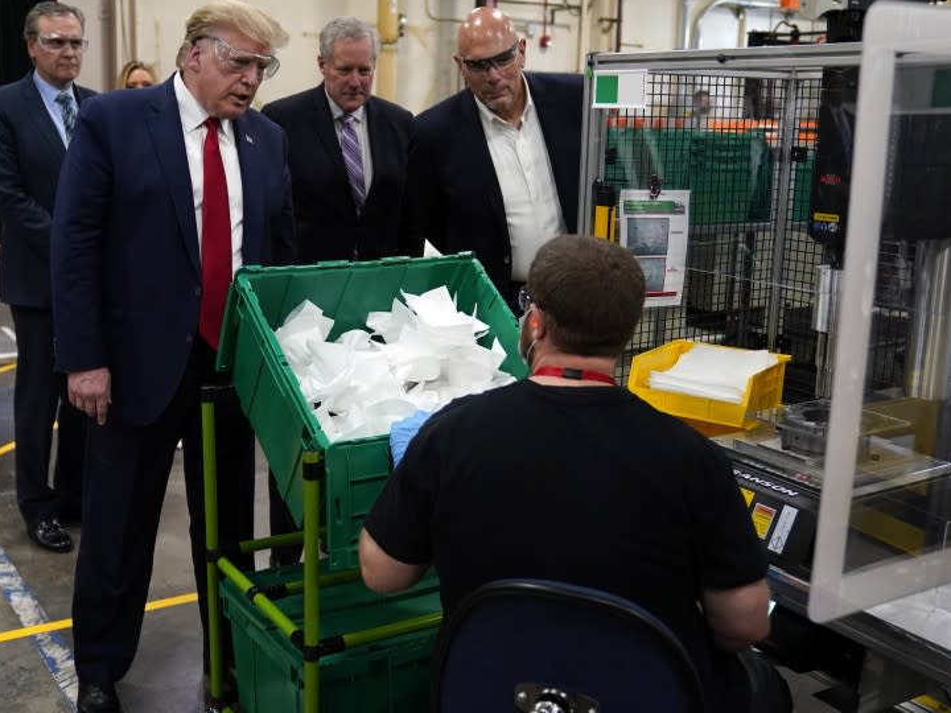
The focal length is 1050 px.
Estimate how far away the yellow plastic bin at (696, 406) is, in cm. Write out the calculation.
Edge pixels: (628, 377), (781, 400)
Real size ~ 30.7 cm
Apparent size = sqrt((781 - 628)**2 + (400 - 377)**2) = 155 px
Distance = focal length * real size / apparent size = 1050 * 30.7 / 155 = 208.0 cm
